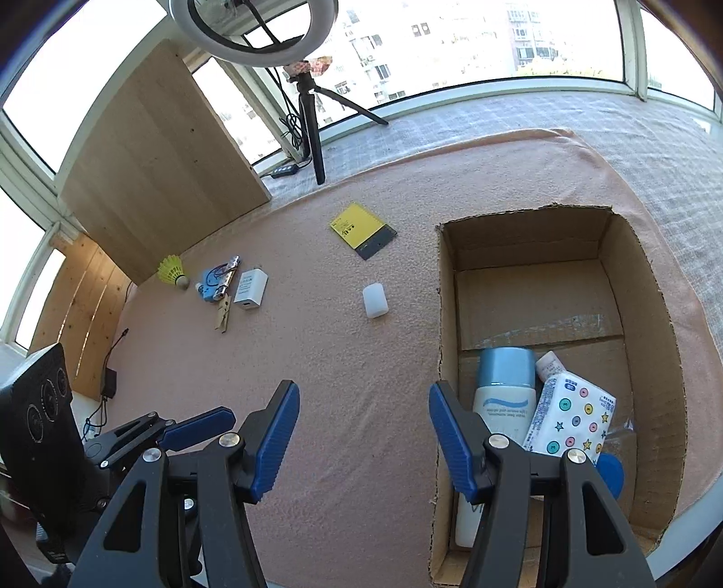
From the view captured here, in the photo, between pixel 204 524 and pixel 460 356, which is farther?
pixel 460 356

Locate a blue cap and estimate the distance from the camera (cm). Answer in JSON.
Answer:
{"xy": [507, 368], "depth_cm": 17.0}

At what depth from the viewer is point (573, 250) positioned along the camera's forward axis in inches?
7.54

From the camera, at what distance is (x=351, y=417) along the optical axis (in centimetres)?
23.0

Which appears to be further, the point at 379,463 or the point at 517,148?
the point at 517,148

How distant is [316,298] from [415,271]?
0.369 ft

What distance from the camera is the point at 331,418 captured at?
0.24 metres

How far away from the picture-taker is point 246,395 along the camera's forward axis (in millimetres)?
285

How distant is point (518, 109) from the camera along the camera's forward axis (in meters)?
0.34

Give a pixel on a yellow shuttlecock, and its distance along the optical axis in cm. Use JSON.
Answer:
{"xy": [173, 272], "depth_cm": 44.9}

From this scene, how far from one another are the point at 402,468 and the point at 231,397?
21.3 cm

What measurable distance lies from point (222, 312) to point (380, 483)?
29.7cm

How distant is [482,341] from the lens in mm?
208

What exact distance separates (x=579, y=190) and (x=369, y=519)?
400 millimetres

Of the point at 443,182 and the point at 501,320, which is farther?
the point at 443,182

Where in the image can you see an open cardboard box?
[641, 289]

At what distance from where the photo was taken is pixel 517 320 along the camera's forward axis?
20.3 cm

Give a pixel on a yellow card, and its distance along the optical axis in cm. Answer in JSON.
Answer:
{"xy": [361, 227], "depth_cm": 32.8}

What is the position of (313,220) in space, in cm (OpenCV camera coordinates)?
(-7.0, -13.1, 37.6)

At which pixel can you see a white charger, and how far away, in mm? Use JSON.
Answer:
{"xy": [251, 289], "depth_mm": 329}

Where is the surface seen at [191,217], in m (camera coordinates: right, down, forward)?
(-0.360, -0.200, 0.481)

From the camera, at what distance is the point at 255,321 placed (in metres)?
0.33

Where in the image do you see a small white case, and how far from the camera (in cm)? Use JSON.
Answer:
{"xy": [375, 301], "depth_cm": 26.1}
